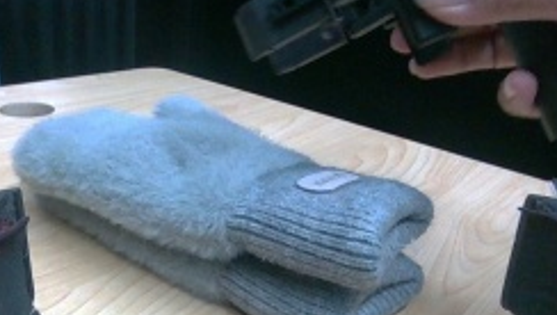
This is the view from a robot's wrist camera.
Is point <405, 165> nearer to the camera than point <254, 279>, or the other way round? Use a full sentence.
Between point <254, 279> and point <405, 165>, the one more in the foreground is point <254, 279>.

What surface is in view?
It is a light wood-grain tabletop against a dark background.

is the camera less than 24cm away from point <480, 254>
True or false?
false

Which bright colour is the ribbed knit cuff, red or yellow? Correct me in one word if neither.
Grey

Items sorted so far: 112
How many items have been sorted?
112 items

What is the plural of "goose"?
Geese

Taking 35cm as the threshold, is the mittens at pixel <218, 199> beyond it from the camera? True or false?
false

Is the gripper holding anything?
No, the gripper's jaws at the edges of the view are empty.

